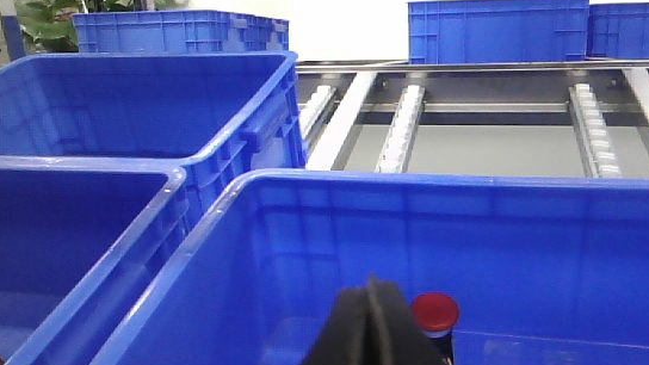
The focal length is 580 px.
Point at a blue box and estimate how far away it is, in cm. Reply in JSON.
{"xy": [173, 30], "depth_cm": 154.9}
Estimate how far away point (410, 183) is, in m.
0.458
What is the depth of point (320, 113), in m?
1.030
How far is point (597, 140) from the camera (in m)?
0.843
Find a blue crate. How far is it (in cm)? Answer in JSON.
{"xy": [597, 289], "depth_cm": 47.0}
